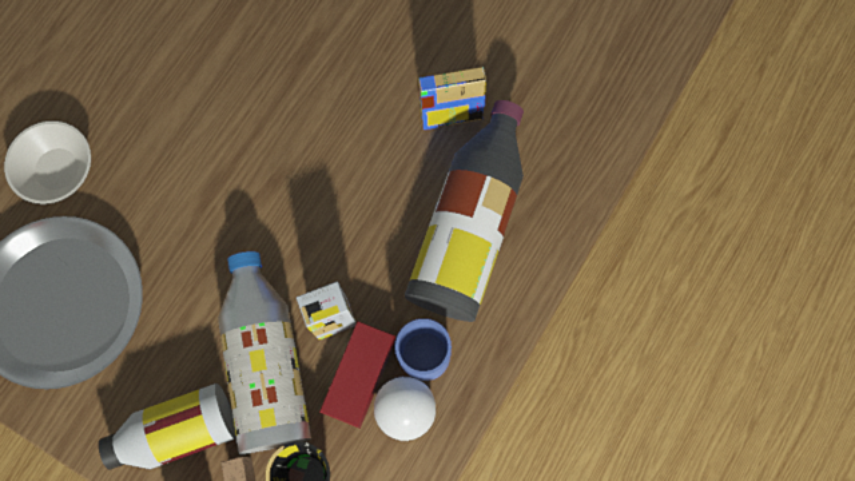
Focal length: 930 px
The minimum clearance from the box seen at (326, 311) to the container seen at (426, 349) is 4.7 cm.
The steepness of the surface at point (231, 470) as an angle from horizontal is 0 deg.
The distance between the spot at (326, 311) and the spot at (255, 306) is 7.0 cm.
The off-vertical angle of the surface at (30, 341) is 90 deg.
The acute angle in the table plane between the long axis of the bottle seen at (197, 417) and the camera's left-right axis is 20 deg.
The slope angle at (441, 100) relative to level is 90 deg.
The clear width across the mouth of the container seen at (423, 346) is 4.4 cm.
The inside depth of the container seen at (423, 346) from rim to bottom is 6.2 cm.
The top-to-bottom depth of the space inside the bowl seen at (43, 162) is 2.1 cm.
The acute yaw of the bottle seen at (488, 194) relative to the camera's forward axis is 24 deg.
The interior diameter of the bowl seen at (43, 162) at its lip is 8.0 cm.
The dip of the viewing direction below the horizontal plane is 76 deg.
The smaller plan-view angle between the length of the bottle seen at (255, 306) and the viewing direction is 7 deg.
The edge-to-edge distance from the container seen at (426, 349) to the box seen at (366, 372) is 0.7 cm.
